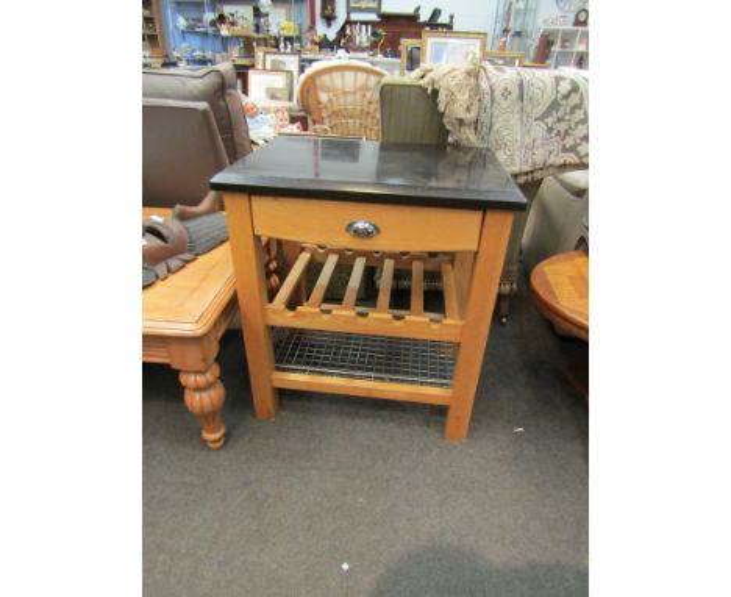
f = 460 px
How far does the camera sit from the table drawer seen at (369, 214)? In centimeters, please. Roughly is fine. The depth is 112cm.
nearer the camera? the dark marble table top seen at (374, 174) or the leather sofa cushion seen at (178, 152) The dark marble table top, by the look of it.
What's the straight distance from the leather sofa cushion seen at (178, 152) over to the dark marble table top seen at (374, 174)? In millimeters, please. Estimated: 790mm.
